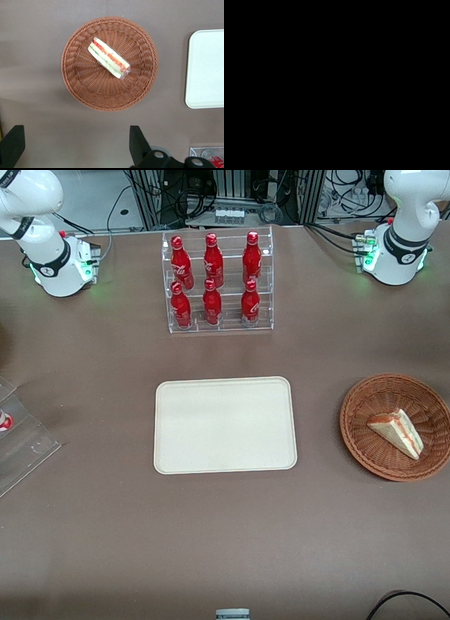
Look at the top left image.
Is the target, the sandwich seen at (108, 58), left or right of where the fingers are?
Right.
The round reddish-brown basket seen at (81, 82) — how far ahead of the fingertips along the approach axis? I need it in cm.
Around 43.1 cm.
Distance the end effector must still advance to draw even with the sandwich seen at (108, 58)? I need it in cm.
Around 34.3 cm.
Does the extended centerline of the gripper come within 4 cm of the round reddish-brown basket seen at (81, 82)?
No.
